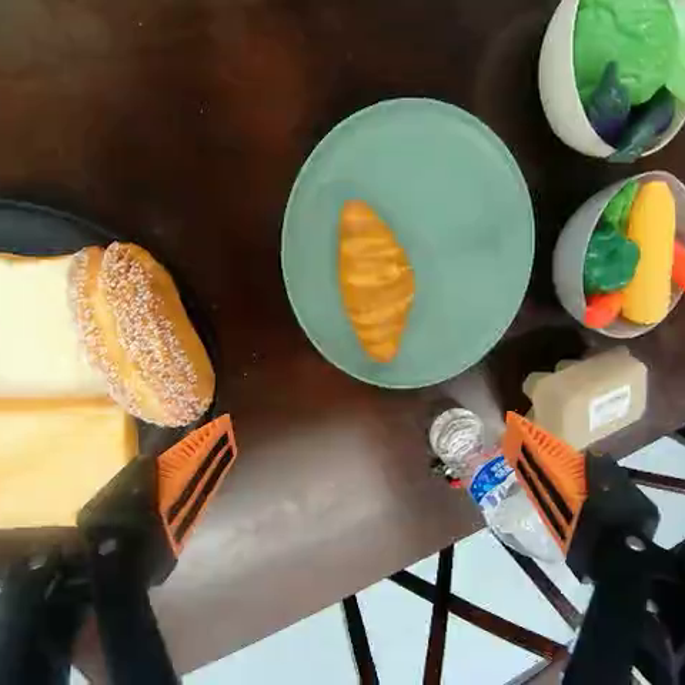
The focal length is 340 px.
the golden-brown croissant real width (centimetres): 6
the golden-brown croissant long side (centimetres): 13
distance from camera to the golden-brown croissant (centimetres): 28
